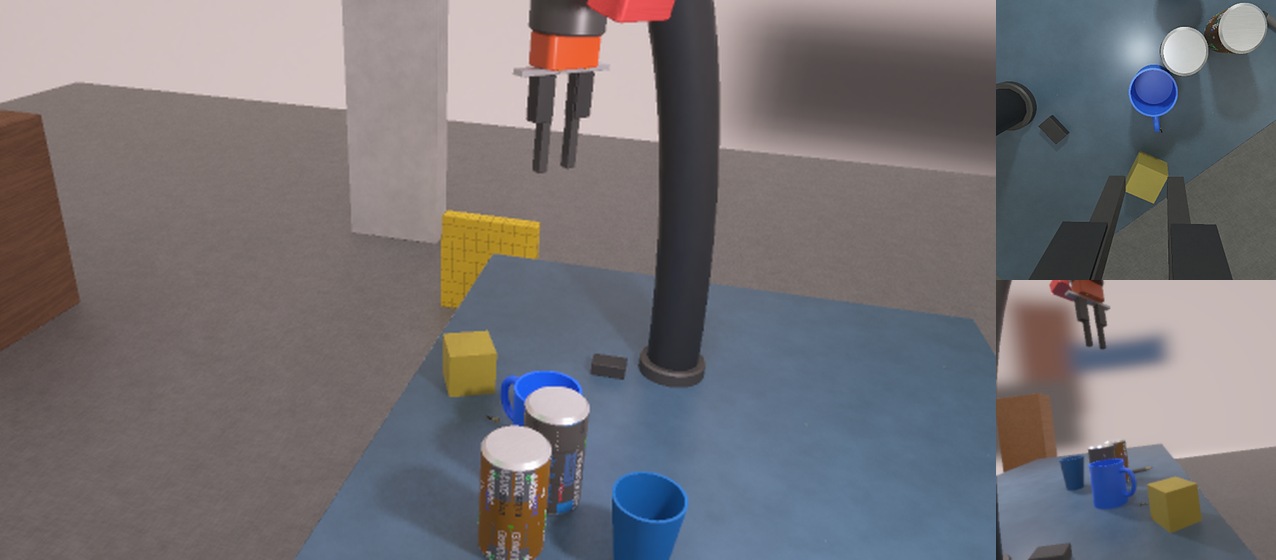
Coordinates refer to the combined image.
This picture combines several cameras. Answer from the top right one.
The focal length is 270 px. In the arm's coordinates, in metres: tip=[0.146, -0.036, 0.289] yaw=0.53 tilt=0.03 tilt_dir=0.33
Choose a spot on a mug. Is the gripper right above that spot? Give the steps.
Mug: pixel (1153, 92)
Going straight down, the gripper lands at: (1153, 95)
Gap right in the image ≈ 0.000 m
Gap up in the image ≈ 0.004 m
Image right, in the arm's axes = (cos(yaw), sin(yaw)) = (cos(0.53), sin(0.53)) = (0.863, 0.506)
Image up, in the arm's axes = (-sin(yaw), cos(yaw)) = (-0.506, 0.863)
Move = gap right * image right + gap up * image up = 0.000 * (0.863, 0.506) + 0.004 * (-0.506, 0.863) = (-0.002, 0.003) m
New position = tip + move = (0.146, -0.036) + (-0.002, 0.003) = (0.144, -0.033) m
Distance to move = sqrt((-0.002)^2 + 0.003^2) = 0.004 m
Lined up (within 0.02 m)? 0.004 < 0.02, so yes
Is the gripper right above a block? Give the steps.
Block: pixel (1053, 129)
Going straight down, the gripper lands at: (1153, 95)
Gap right in the image ≈ -0.184 m
Gap up in the image ≈ -0.063 m
Image right, in the arm's axes = (cos(yaw), sin(yaw)) = (cos(0.53), sin(0.53)) = (0.863, 0.506)
Image up, in the arm's axes = (-sin(yaw), cos(yaw)) = (-0.506, 0.863)
Move = gap right * image right + gap up * image up = -0.184 * (0.863, 0.506) + (-0.063) * (-0.506, 0.863) = (-0.127, -0.147) m
New position = tip + move = (0.146, -0.036) + (-0.127, -0.147) = (0.019, -0.183) m
Distance to move = sqrt((-0.127)^2 + (-0.147)^2) = 0.194 m
Lined up (within 0.02 m)? 0.194 >= 0.02, so no
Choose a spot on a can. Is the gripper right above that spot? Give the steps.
Can: pixel (1183, 51)
Going straight down, the gripper lands at: (1153, 95)
Gap right in the image ≈ 0.043 m
Gap up in the image ≈ 0.081 m
Image right, in the arm's axes = (cos(yaw), sin(yaw)) = (cos(0.53), sin(0.53)) = (0.863, 0.506)
Image up, in the arm's axes = (-sin(yaw), cos(yaw)) = (-0.506, 0.863)
Move = gap right * image right + gap up * image up = 0.043 * (0.863, 0.506) + 0.081 * (-0.506, 0.863) = (-0.004, 0.092) m
New position = tip + move = (0.146, -0.036) + (-0.004, 0.092) = (0.142, 0.056) m
Distance to move = sqrt((-0.004)^2 + 0.092^2) = 0.092 m
Lined up (within 0.02 m)? 0.092 >= 0.02, so no
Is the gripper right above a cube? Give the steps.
Cube: pixel (1146, 176)
Going straight down, the gripper lands at: (1153, 95)
Gap right in the image ≈ -0.010 m
Gap up in the image ≈ -0.138 m
Image right, in the arm's axes = (cos(yaw), sin(yaw)) = (cos(0.53), sin(0.53)) = (0.863, 0.506)
Image up, in the arm's axes = (-sin(yaw), cos(yaw)) = (-0.506, 0.863)
Move = gap right * image right + gap up * image up = -0.010 * (0.863, 0.506) + (-0.138) * (-0.506, 0.863) = (0.061, -0.124) m
New position = tip + move = (0.146, -0.036) + (0.061, -0.124) = (0.207, -0.160) m
Distance to move = sqrt(0.061^2 + (-0.124)^2) = 0.138 m
Lined up (within 0.02 m)? 0.138 >= 0.02, so no
